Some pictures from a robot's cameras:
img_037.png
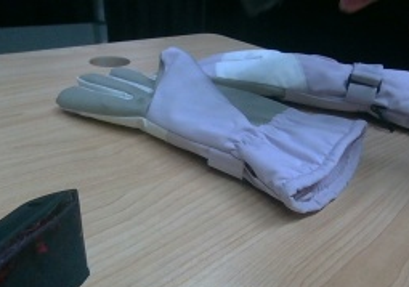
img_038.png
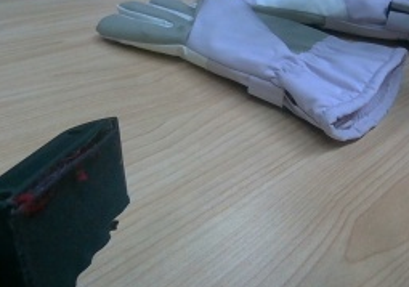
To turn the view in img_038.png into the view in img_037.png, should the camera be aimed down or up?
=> Up.
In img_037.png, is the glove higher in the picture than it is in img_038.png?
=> No.
